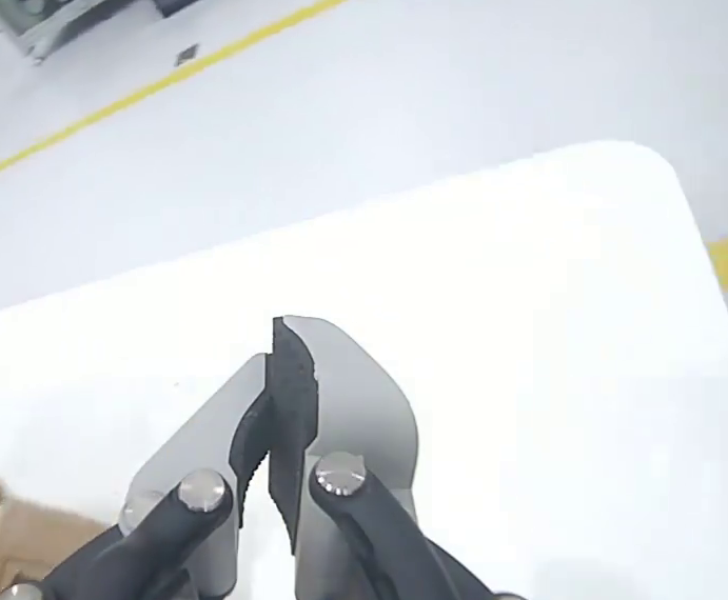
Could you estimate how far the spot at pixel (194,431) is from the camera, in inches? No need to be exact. ~4 in
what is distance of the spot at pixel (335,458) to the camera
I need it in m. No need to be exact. ~0.09 m
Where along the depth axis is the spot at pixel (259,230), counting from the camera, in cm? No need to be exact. ~144 cm
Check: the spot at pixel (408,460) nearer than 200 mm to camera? yep
